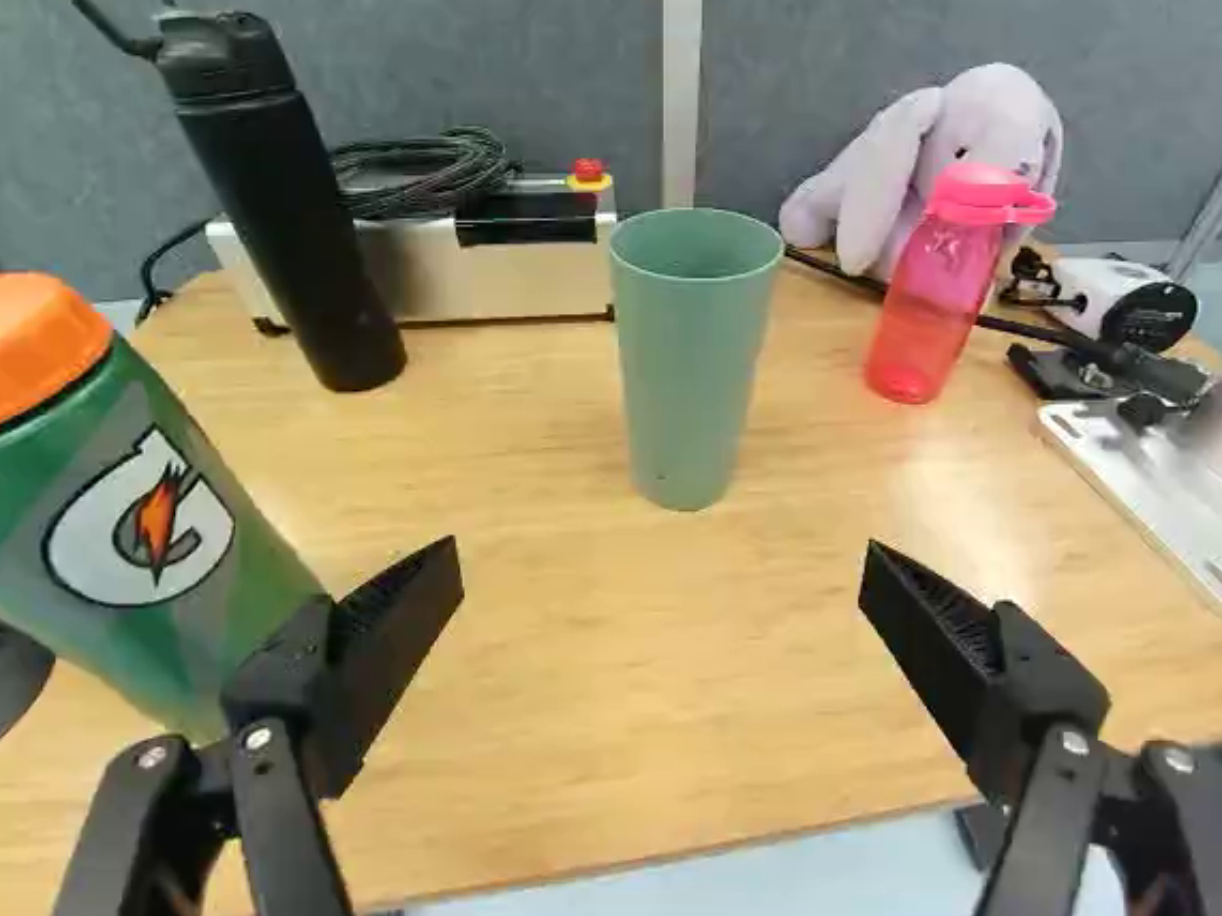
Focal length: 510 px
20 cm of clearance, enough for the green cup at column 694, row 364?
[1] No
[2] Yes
[2]
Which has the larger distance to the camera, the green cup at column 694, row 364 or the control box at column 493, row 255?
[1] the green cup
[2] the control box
[2]
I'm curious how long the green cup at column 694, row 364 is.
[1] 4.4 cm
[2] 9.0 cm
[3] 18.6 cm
[3]
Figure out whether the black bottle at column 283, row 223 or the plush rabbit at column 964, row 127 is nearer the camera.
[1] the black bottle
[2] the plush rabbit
[1]
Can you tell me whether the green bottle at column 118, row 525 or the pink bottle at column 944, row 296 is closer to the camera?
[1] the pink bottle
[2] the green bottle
[2]
